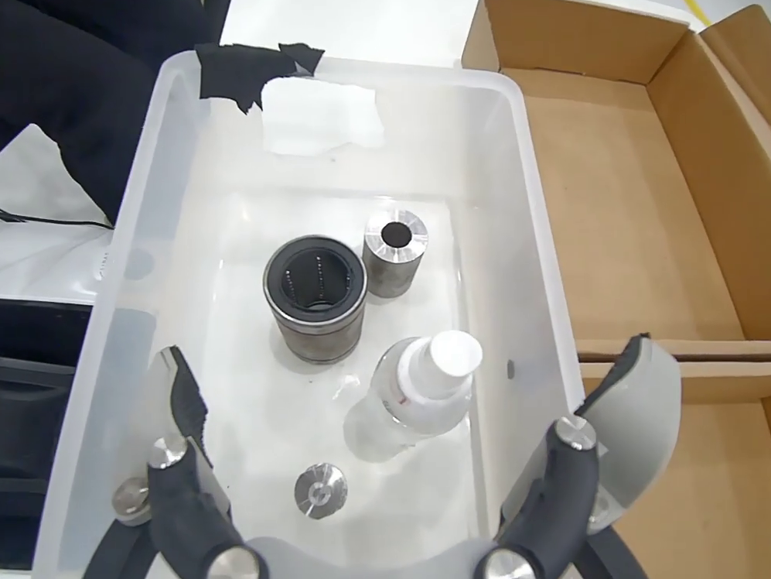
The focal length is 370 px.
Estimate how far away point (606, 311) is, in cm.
27.1
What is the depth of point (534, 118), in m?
0.334
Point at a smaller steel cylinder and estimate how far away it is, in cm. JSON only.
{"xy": [396, 252], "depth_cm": 21.4}
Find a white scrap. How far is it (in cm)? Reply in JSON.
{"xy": [321, 121], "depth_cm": 22.4}
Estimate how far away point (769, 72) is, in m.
0.344
